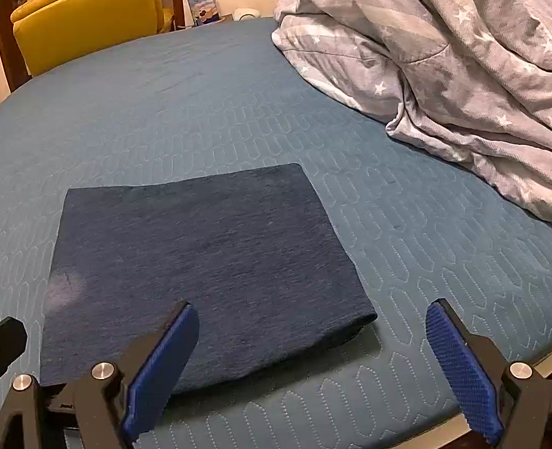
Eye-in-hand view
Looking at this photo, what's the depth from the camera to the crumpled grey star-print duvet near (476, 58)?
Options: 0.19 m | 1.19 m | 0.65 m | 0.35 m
0.35 m
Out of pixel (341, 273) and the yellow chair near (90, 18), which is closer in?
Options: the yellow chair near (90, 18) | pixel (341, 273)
pixel (341, 273)
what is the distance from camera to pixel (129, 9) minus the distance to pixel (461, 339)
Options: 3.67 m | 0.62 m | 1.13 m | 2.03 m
1.13 m
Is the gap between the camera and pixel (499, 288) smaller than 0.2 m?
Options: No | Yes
No
